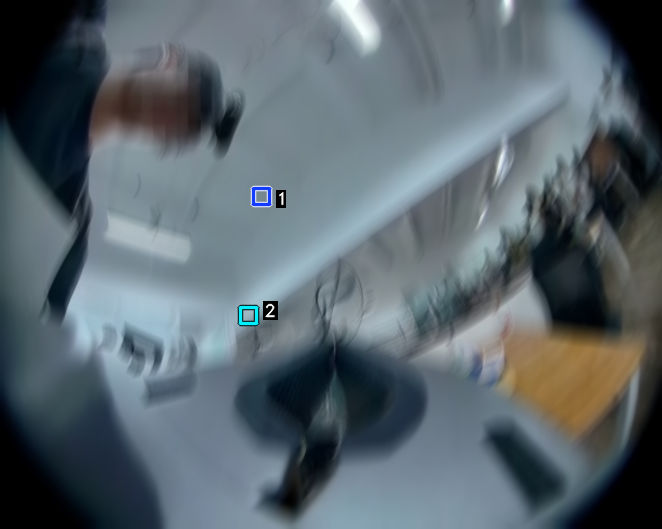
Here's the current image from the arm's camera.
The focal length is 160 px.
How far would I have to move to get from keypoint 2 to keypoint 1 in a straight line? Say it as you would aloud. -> seven feet
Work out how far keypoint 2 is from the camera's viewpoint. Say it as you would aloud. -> eight feet
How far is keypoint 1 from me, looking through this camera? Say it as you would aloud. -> eight feet
